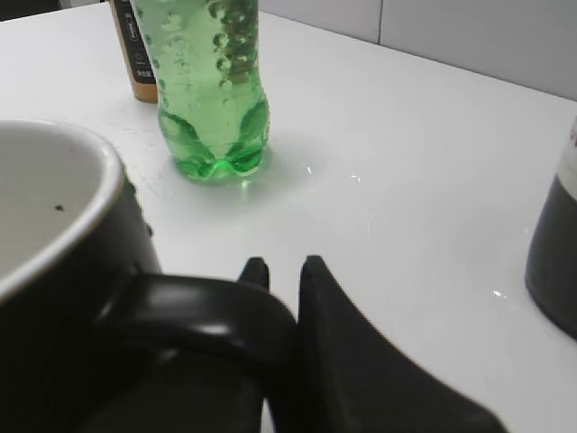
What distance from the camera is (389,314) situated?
6.34 inches

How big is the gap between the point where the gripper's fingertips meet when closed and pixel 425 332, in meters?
0.061

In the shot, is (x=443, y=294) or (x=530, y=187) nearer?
(x=443, y=294)

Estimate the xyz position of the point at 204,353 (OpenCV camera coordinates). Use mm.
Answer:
(-13, 23, 67)

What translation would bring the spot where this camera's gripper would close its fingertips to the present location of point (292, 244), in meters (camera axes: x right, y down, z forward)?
(0.002, -0.006, 0.074)

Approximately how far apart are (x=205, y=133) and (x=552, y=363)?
17.5 centimetres

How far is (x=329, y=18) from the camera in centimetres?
45.4

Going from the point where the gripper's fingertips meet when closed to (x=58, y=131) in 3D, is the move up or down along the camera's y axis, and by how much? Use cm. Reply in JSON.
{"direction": "up", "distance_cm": 4.1}

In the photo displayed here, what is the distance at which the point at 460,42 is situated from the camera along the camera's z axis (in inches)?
13.75

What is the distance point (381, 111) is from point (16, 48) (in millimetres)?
416

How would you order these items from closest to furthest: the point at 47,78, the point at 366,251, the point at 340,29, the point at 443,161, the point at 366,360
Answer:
the point at 366,360 < the point at 366,251 < the point at 443,161 < the point at 47,78 < the point at 340,29

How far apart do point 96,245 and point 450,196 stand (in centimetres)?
18.3

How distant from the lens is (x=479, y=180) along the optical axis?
0.225 m

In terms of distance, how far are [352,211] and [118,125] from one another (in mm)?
186

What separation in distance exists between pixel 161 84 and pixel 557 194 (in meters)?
0.178

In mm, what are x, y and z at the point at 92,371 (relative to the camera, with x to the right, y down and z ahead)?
(-31, 27, 70)

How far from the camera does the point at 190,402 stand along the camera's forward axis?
6.1 cm

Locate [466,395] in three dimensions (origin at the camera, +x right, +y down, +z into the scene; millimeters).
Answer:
(54, 60, 137)

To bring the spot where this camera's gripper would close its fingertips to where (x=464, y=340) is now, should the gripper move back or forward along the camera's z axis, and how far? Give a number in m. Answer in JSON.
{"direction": "forward", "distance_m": 0.029}

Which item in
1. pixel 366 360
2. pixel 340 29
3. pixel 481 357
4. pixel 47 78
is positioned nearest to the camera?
pixel 366 360

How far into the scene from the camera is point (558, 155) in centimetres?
24.1

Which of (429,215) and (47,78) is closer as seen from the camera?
(429,215)

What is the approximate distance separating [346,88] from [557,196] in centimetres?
21.2

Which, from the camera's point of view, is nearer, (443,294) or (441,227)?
(443,294)

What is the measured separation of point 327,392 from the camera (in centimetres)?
6.6

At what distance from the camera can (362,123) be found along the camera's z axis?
0.285 metres

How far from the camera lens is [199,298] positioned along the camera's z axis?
7.0cm
